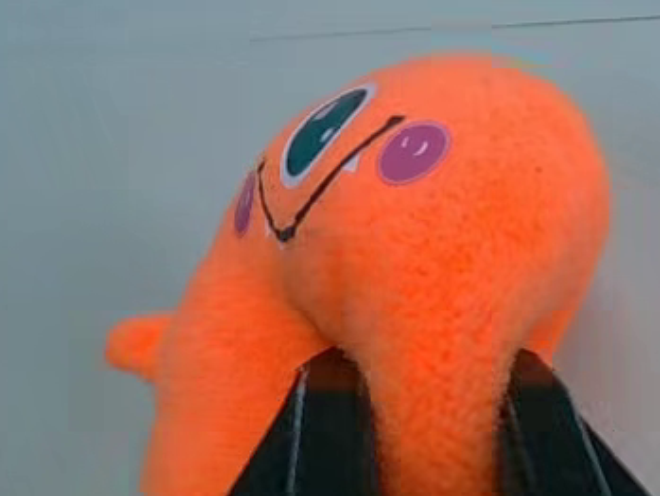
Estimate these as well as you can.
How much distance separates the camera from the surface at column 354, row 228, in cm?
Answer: 9.5 centimeters
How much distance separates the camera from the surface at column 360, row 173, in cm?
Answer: 10.0 centimeters
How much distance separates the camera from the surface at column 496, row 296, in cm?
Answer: 8.3 centimeters
